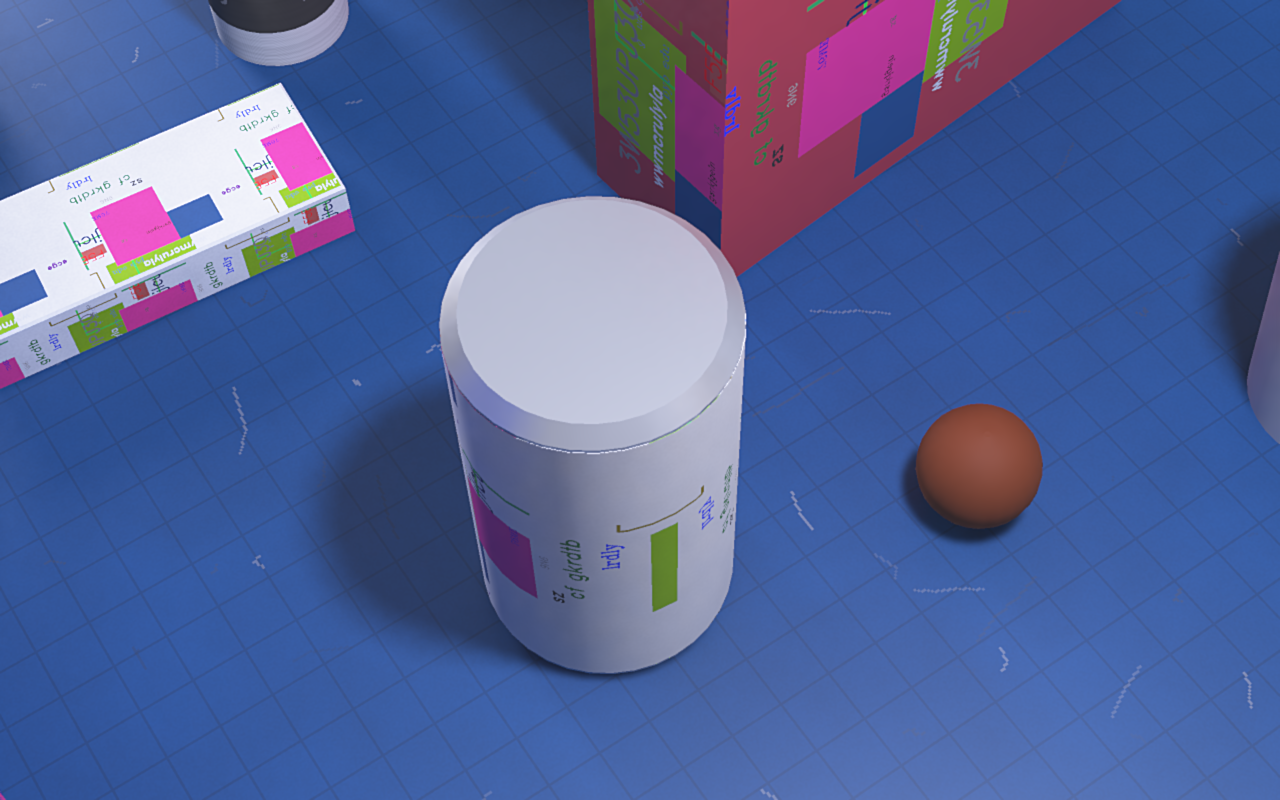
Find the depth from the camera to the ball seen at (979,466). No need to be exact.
About 500 mm
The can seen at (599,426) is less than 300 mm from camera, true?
No
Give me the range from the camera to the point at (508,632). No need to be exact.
About 511 mm
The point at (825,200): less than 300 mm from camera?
No
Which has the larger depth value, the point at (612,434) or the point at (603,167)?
The point at (603,167)
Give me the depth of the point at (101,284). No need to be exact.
About 545 mm
